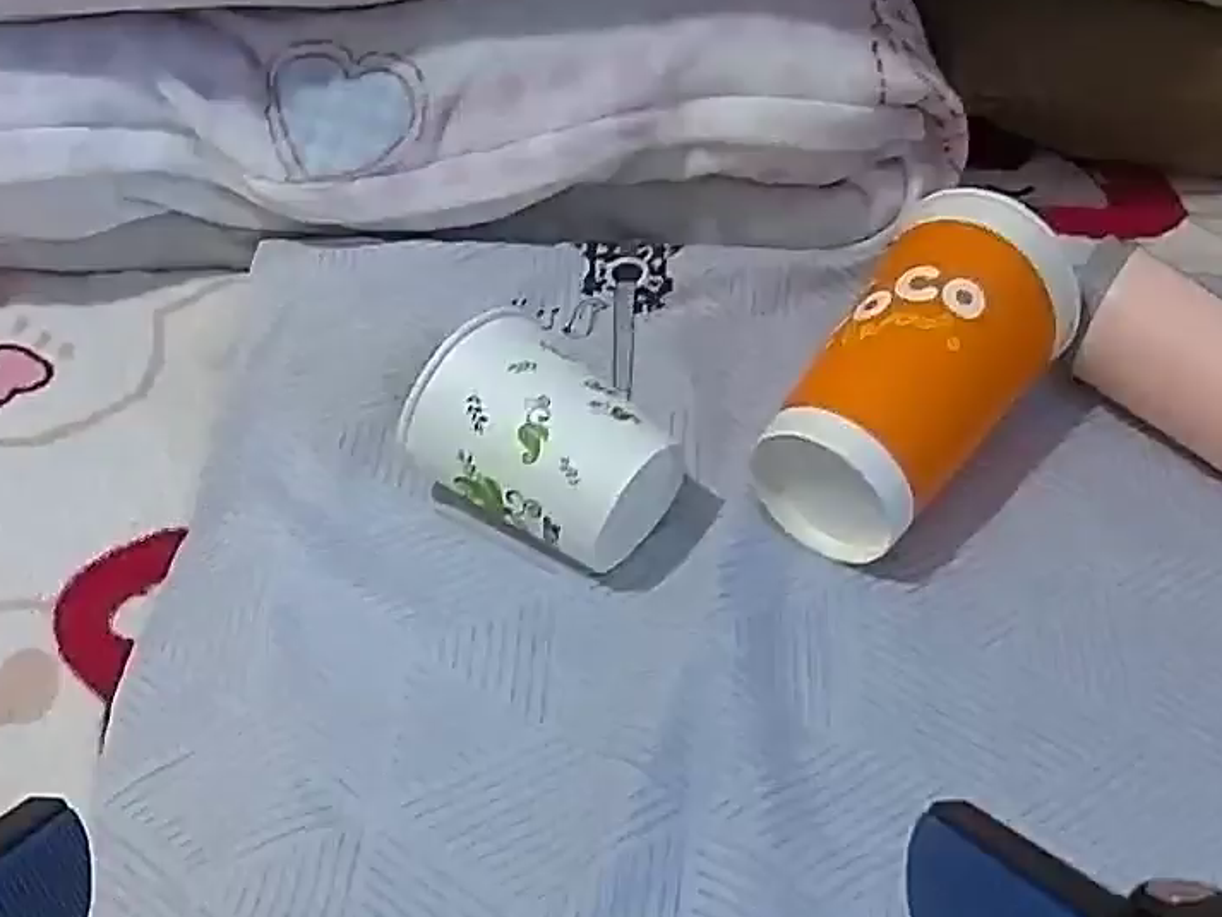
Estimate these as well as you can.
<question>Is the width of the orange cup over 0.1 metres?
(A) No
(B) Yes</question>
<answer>A</answer>
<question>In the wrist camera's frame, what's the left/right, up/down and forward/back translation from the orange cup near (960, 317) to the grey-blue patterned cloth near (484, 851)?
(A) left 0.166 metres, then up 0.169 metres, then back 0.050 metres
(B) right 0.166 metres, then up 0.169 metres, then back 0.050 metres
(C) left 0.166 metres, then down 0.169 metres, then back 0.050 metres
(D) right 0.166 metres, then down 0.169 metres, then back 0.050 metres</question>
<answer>C</answer>
